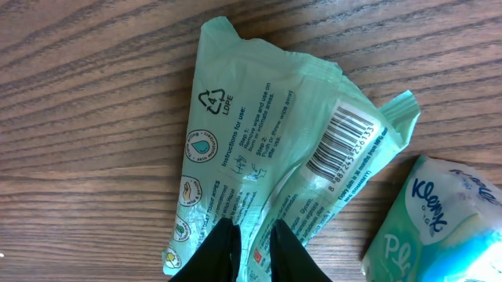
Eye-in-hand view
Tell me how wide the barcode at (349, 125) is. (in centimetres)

Roughly 1.3 cm.

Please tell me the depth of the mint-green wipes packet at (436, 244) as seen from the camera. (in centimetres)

Roughly 8.5 cm.

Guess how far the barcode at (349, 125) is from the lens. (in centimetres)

Roughly 8.8 cm.

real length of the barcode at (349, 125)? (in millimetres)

Roughly 26 mm.

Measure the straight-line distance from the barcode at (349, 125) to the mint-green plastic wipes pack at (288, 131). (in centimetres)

Roughly 2.1 cm.

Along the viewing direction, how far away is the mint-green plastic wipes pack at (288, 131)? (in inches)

Roughly 3.6 in.

